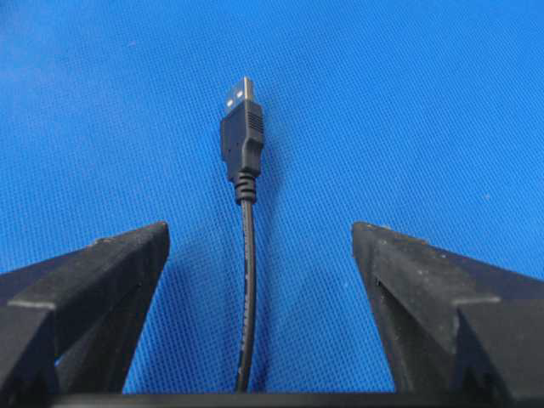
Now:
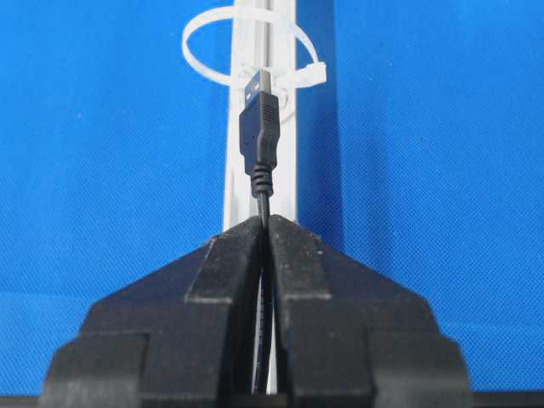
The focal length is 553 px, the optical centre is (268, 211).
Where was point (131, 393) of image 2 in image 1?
on the gripper
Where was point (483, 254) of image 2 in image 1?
out of view
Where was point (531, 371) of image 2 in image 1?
out of view
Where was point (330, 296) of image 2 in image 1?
on the gripper
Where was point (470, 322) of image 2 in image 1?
out of view
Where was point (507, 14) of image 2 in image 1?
out of view
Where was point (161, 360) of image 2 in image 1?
on the gripper
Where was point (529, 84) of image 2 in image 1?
out of view
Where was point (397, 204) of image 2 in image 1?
out of view
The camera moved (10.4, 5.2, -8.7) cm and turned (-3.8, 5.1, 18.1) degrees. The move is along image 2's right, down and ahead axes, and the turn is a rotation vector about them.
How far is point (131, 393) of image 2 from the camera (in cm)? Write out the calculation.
Same point in image 1: it moves with the camera, so can't triangulate
Depth ≈ 7.8 cm
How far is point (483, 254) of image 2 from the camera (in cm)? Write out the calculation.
Same point in image 1: out of view, so can't triangulate
Depth ≈ 24.3 cm
